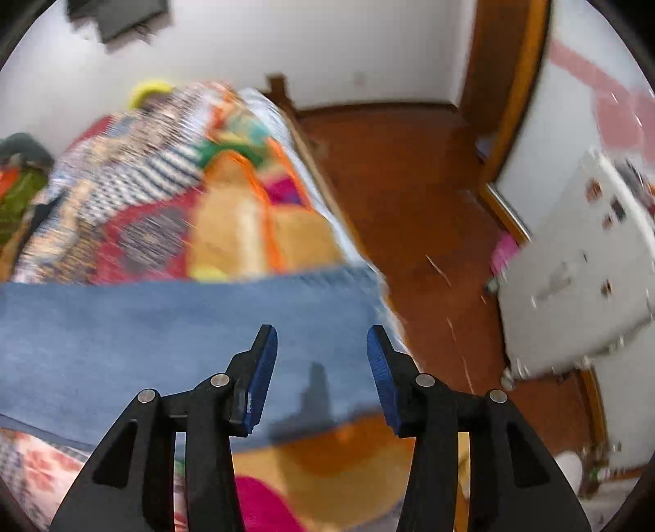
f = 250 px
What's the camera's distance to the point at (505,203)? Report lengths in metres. approx. 0.897 m
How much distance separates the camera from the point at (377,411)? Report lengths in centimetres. approx. 18.3 cm
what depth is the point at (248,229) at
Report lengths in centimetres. approx. 27.1 cm
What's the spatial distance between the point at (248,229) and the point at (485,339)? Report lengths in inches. approx. 32.4 in
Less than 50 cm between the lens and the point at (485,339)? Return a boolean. false
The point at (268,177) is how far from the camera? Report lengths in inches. approx. 12.6 in
